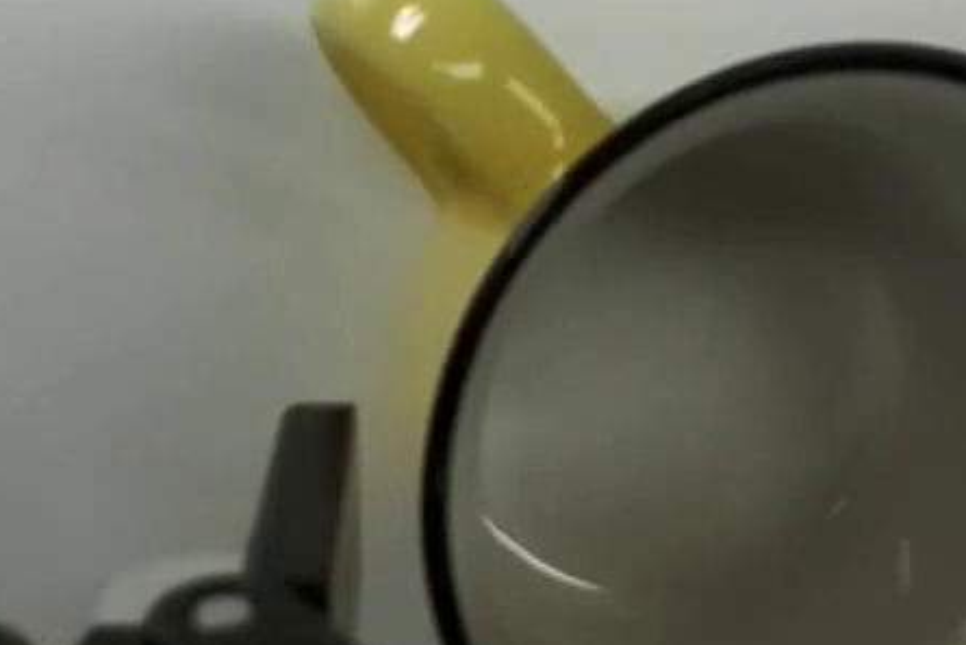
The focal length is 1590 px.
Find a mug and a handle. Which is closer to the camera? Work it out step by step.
Mug: pixel (819, 333), depth ≈ 25.5 cm
Handle: pixel (463, 87), depth ≈ 22.6 cm
Comparison: 22.6 < 25.5
Closer to the camera: handle
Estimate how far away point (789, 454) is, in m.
0.25
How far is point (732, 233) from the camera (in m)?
0.25
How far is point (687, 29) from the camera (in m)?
0.26
